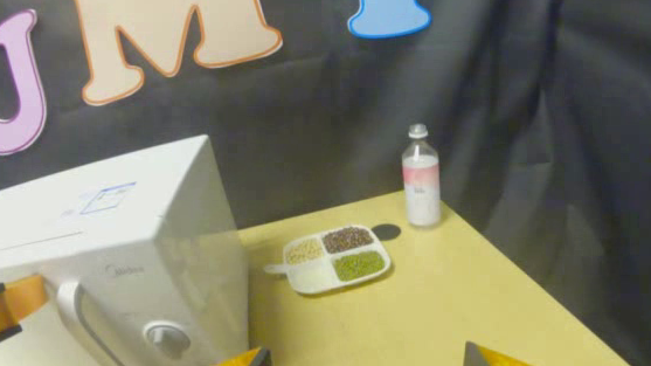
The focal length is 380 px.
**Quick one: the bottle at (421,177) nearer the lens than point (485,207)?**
Yep.

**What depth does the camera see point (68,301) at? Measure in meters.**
0.240 meters.

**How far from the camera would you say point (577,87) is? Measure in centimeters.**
63.4 centimeters.

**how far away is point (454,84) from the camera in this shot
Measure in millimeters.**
666 millimeters.

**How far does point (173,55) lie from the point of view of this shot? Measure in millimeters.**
558 millimeters.

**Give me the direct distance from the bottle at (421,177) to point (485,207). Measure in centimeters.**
34.5 centimeters.

